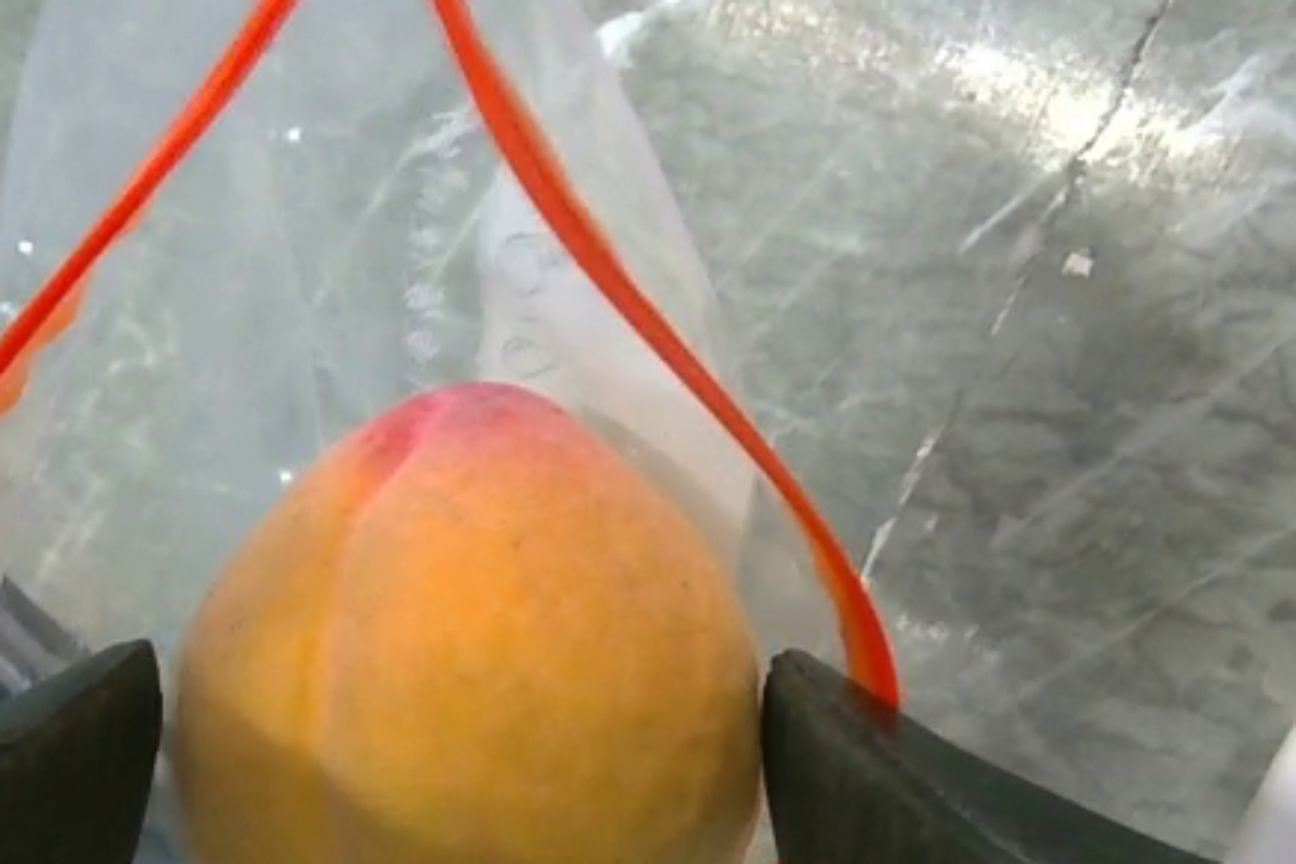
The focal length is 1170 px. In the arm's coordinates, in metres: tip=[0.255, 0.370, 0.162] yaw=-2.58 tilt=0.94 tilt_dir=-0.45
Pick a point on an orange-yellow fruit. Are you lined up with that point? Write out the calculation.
Orange-yellow fruit: pixel (471, 809)
Spot straight below the gripper: (451, 676)
Error right in the image ≈ 0.018 m
Error up in the image ≈ -0.007 m
Image right, in the arm's axes = (cos(yaw), sin(yaw)) = (cos(-2.58), sin(-2.58)) = (-0.846, -0.533)
Image up, in the arm's axes = (-sin(yaw), cos(yaw)) = (0.533, -0.846)
Move = error right · image right + error up · image up = 0.018 · (-0.846, -0.533) + (-0.007) · (0.533, -0.846) = (-0.019, -0.004) m
New position = tip + move = (0.255, 0.370) + (-0.019, -0.004) = (0.236, 0.366) m
Length of the move = √((-0.019)² + (-0.004)²) = 0.019 m
Lined up (within 0.02 m)? 0.019 < 0.02, so yes
